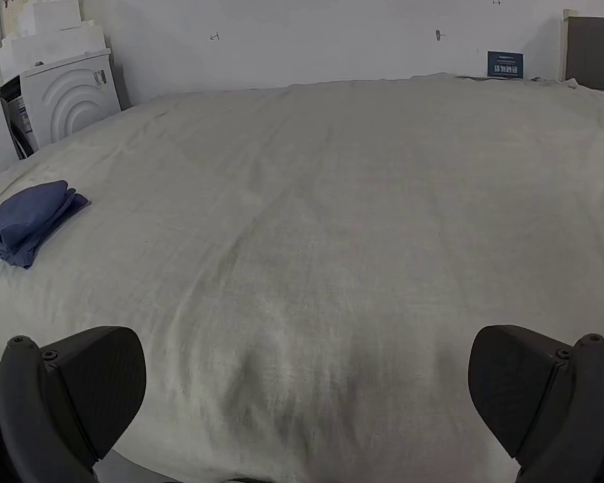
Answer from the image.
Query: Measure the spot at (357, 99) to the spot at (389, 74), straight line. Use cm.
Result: Roughly 51.1 cm in a straight line.
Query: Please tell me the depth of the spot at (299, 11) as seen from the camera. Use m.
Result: I'd say 0.940 m.
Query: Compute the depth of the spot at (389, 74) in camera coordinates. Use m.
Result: It's 1.030 m away.
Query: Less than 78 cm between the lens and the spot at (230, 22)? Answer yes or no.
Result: No.
